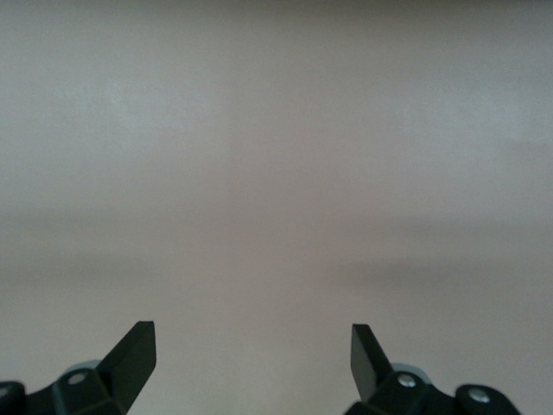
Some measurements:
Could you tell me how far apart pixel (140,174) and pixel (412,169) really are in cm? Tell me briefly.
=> The segment joining pixel (140,174) and pixel (412,169) has a length of 46.3cm.
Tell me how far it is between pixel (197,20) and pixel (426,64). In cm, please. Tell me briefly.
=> A straight line from pixel (197,20) to pixel (426,64) would be 37.4cm long.
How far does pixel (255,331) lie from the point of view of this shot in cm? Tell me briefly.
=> From the lens, pixel (255,331) is about 61.5cm away.
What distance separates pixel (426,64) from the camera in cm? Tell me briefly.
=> The range from the camera to pixel (426,64) is 53.5cm.
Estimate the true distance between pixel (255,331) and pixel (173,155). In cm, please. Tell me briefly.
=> Pixel (173,155) lies at a distance from pixel (255,331) of about 34.8cm.
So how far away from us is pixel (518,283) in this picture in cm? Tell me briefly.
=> The z-distance from the camera to pixel (518,283) is 59.2cm.
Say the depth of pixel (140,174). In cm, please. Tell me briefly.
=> Pixel (140,174) appears at a camera distance of 57.2cm.
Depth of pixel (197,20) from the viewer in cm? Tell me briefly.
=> The distance between the lens and pixel (197,20) is 52.9cm.
